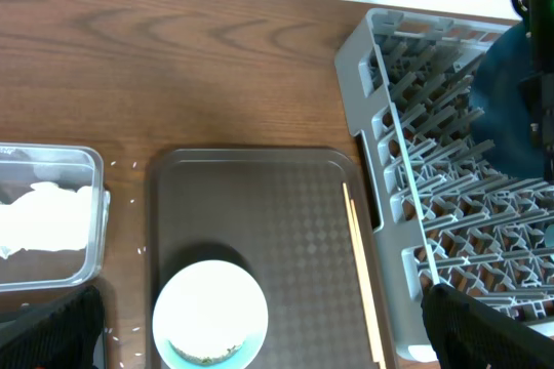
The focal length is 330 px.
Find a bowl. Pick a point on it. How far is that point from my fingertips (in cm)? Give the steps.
Where the fingertips would meet: at (261, 302), depth ≈ 9.5 cm
Bowl: at (208, 314), depth ≈ 37.9 cm
Ahead = object depth - fingertip depth = 37.9 - 9.5 = 28.4 cm
Right of the fingertips ≈ -6.3 cm
Down from the fingertips ≈ 11.4 cm
Total distance = √(ahead² + right² + down²) = √(28.4² + (-6.3)² + 11.4²) = 31.2 cm
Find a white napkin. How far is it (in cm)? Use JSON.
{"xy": [17, 214], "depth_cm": 35.0}
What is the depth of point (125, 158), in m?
0.43
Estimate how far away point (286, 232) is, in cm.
45.0
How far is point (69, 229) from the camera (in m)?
0.35
